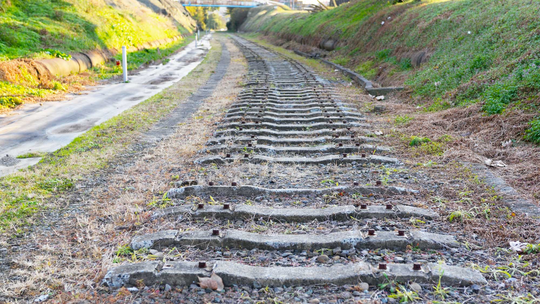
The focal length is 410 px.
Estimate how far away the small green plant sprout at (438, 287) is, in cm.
279.7
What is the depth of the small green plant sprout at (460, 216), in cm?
391.6
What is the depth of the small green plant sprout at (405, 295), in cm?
273.8
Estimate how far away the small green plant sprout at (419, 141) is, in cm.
636.7
